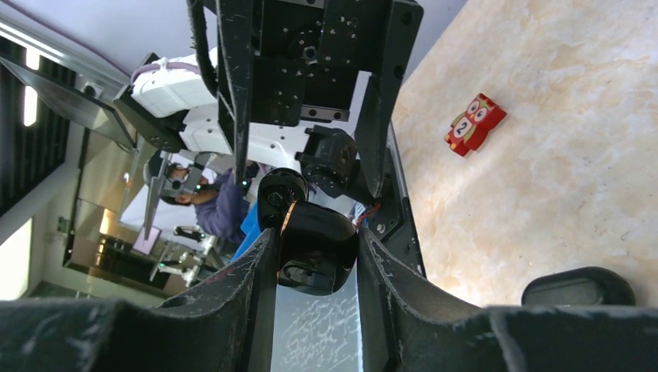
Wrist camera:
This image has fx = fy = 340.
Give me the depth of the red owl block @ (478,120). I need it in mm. About 389 mm.
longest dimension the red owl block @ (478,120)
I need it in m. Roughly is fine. About 0.07 m.
